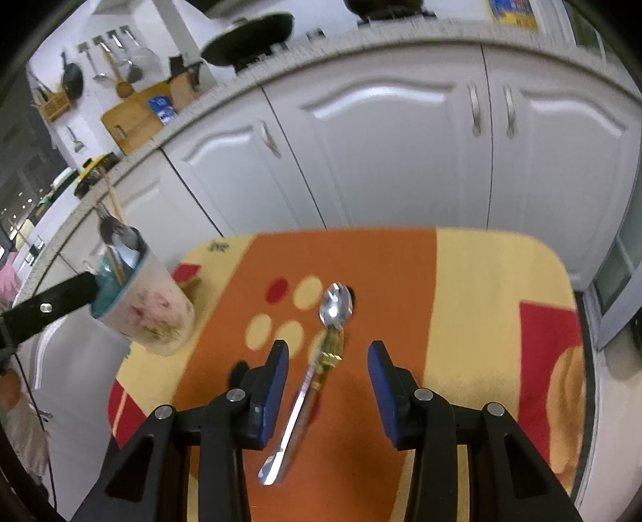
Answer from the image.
Measure how far pixel [459, 257] and pixel [472, 194] are from each other. Give it in cm.
34.6
When you look at this picture and think about how far things are from the camera, which would you say is nearer, pixel [189, 134] or pixel [472, 194]?
pixel [472, 194]
Tell me the distance between the camera and pixel [464, 113]. Give it in cm.
32.1
How far away does pixel [459, 257] sit from the point where this was shot? Give it in cm.
22.7
How far is pixel [474, 292] from where the picture was taken? Give it in cm.
19.9
whats closer to the camera pixel [374, 349] or pixel [307, 436]
pixel [374, 349]
How far are pixel [374, 349] and pixel [189, 134] from each other? Give it in cm.
74.8
